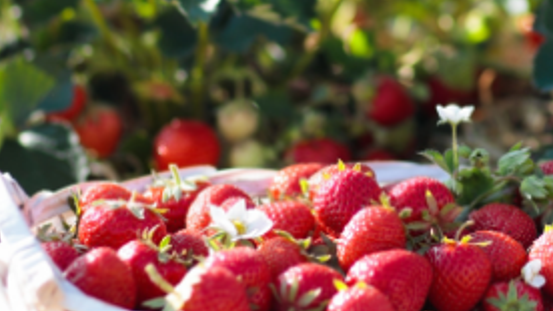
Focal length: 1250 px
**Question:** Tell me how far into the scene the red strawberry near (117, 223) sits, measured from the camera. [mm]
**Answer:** 578 millimeters

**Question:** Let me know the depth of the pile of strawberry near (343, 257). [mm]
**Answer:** 562 millimeters

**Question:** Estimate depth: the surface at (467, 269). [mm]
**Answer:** 546 millimeters

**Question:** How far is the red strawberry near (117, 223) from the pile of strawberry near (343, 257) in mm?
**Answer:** 107 millimeters

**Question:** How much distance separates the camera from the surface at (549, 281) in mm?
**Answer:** 560 millimeters

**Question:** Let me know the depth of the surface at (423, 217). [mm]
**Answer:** 597 millimeters

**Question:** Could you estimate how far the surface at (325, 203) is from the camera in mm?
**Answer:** 600 millimeters

